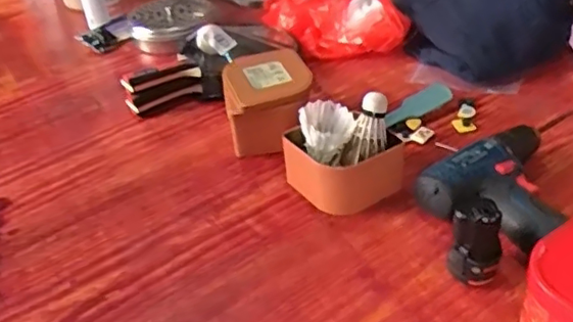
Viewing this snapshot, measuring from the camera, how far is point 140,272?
2.039 ft

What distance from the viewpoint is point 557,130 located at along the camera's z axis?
731mm

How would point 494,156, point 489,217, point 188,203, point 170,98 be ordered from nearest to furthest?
point 489,217
point 494,156
point 188,203
point 170,98

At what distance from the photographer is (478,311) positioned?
537mm

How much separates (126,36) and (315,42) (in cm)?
30.9

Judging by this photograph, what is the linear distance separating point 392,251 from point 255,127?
22.7 centimetres

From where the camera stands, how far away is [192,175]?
72.8 centimetres

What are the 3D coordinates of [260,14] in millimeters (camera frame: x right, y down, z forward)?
(-41, -239, 1035)

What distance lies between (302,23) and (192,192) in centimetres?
35.2

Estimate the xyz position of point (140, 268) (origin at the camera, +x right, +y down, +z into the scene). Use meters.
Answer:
(-0.145, 0.108, 0.625)

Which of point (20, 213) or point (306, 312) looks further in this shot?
point (20, 213)

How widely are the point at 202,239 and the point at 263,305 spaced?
0.115m

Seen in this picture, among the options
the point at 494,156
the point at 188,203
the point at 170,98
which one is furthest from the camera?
the point at 170,98

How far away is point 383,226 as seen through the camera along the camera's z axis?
2.093 feet

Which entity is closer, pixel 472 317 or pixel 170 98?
pixel 472 317

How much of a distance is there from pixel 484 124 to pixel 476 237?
0.882 ft

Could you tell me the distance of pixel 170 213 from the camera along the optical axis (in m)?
0.686

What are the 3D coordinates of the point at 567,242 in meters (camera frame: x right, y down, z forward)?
(0.216, 0.063, 0.465)

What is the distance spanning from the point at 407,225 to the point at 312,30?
1.339 ft

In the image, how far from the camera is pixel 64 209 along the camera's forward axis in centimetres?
70.5

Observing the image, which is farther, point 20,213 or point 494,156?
point 20,213

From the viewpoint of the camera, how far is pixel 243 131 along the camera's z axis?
0.732m
